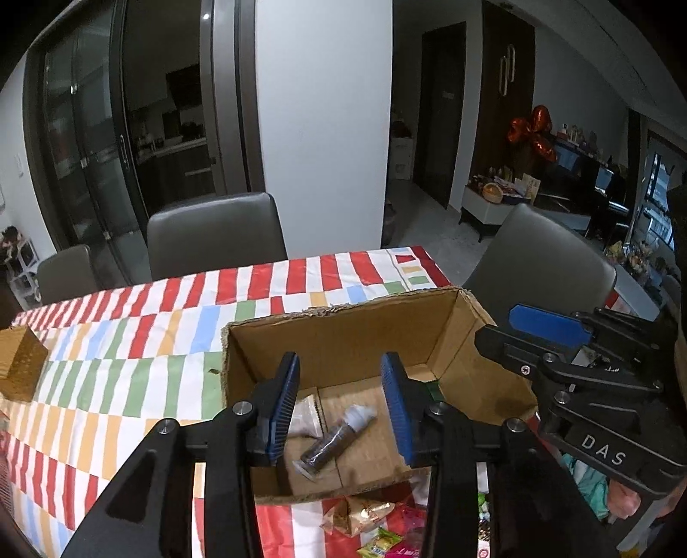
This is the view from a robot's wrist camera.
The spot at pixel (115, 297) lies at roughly 460 mm from the camera.
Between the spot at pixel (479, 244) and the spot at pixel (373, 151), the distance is 1428 mm.
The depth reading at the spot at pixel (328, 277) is 510 mm.
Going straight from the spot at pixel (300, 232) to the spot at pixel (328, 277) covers 910 mm.
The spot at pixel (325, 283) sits 497 mm from the camera.
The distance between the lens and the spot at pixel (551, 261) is 506 mm.
